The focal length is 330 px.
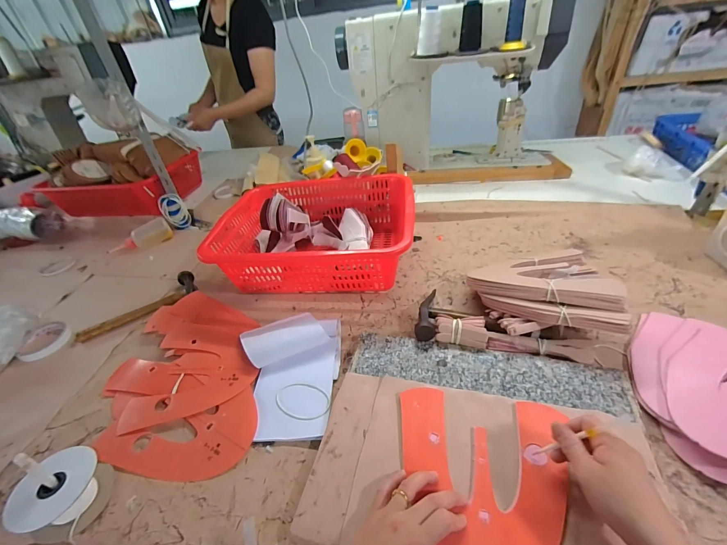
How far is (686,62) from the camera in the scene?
149.6cm

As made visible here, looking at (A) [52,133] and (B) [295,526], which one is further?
(A) [52,133]

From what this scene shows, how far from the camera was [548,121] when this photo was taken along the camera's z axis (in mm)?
1976

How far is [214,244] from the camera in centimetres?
66.9

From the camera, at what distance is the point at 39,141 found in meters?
1.122

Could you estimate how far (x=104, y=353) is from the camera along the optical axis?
60.7 centimetres

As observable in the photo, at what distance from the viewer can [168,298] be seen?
69.4 cm

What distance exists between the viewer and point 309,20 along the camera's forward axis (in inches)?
35.95

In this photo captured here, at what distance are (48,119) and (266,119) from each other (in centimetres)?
71.4

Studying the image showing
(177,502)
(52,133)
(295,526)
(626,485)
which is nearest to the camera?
(626,485)

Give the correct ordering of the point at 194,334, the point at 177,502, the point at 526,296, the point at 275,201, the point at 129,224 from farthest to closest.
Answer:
the point at 129,224 → the point at 275,201 → the point at 194,334 → the point at 526,296 → the point at 177,502

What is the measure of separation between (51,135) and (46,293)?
28.48 inches

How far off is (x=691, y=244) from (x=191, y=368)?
39.47 inches

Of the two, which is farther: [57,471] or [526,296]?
[526,296]

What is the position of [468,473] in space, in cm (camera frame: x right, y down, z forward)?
(12.5, 24.0, 38.7)

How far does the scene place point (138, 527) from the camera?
39.3cm

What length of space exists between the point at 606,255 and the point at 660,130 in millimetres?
678

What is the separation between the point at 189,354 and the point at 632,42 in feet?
7.057

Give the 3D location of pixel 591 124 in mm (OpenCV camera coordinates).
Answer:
(1246, -809, 1780)

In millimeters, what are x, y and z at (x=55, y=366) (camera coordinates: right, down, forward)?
(-548, 168, 580)

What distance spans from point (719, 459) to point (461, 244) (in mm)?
518

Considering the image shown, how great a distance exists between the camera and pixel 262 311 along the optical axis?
0.668 meters

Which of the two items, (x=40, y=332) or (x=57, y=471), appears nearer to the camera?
(x=57, y=471)
